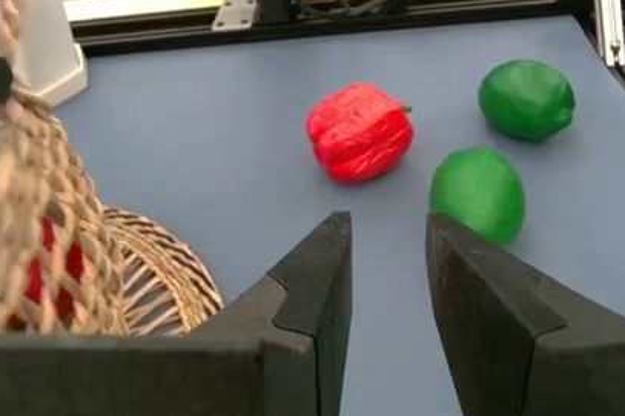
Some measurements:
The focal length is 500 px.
**Question:** Check whether the width of the red fruit @ x=361, y=131 is under 5 inches.
**Answer:** Yes.

